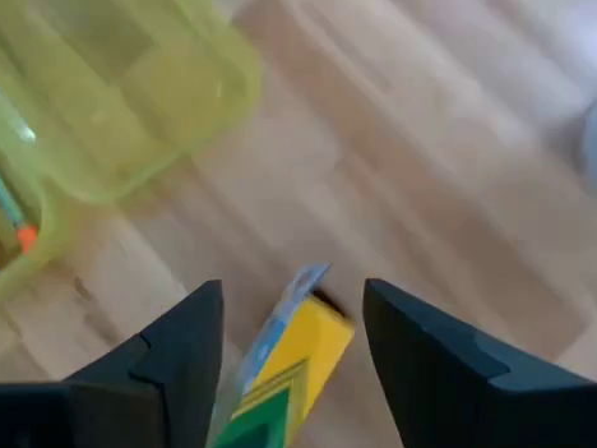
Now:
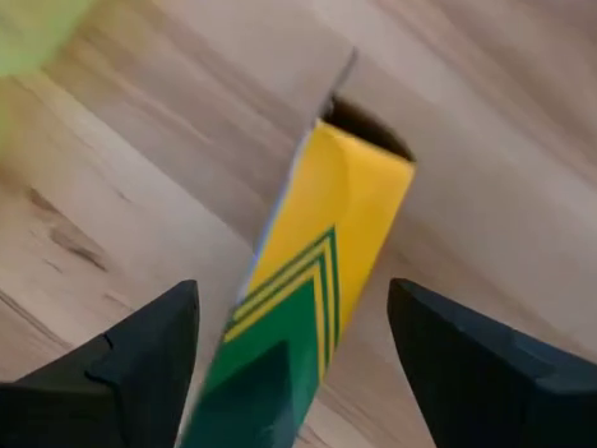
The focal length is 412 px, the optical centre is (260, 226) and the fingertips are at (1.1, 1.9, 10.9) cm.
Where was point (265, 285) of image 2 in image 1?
[261, 386]
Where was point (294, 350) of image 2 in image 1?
[271, 430]
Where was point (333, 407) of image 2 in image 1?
out of view
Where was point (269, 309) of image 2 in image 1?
[261, 401]
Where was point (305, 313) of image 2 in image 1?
[281, 408]
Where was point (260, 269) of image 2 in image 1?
[260, 376]
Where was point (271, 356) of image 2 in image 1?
[257, 432]
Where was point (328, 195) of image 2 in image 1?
[306, 338]
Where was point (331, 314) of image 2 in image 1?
[297, 410]
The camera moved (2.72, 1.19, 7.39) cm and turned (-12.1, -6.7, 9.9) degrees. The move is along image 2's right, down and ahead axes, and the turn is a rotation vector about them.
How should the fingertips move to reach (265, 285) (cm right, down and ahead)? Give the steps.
Match in image 1: (261, 386)
Lens distortion: small
Without the rotation = (261, 386) rotated by (12.1, 6.7, -9.9) degrees = (327, 287)
Disparity in x = 327 - 265 = 62 px
Pixels from centre = 327 - 260 = 67 px
Depth = (focal length · move right - pixels from centre · move ahead) / disparity = (412 · 2.72 - 67 · 7.39) / 62 = (1120.64 - 495.13) / 62 = 625.51 / 62 = 10.1 cm
Right of the camera = (x - centre x) · depth / focal length = (265 - 260) · 10.1 / 412 = 0.1 cm
Down from the camera = (y - centre y) · depth / focal length = (285 - 226) · 10.1 / 412 = 1.4 cm
From the fingertips = (right, down, depth) - fingertips = (0.1, 1.4, 10.1) - (1.1, 1.9, 10.9) = (-1.0, -0.5, -0.8) cm
If I closed now, would that point be between the fingertips? yes
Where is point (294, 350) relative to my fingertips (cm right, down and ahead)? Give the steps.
Match in image 1: (271, 430)
Lens distortion: small
Without the rotation = (271, 430) rotated by (12.1, 6.7, -9.9) degrees = (343, 324)
Disparity in x = 343 - 294 = 49 px
Pixels from centre = 343 - 260 = 83 px
Depth = (focal length · move right - pixels from centre · move ahead) / disparity = (412 · 2.72 - 83 · 7.39) / 49 = (1120.64 - 613.37) / 49 = 507.27 / 49 = 10.4 cm
Right of the camera = (x - centre x) · depth / focal length = (294 - 260) · 10.4 / 412 = 0.9 cm
Down from the camera = (y - centre y) · depth / focal length = (350 - 226) · 10.4 / 412 = 3.1 cm
From the fingertips = (right, down, depth) - fingertips = (0.9, 3.1, 10.4) - (1.1, 1.9, 10.9) = (-0.2, 1.2, -0.5) cm
If I closed now, would that point be between the fingertips? yes
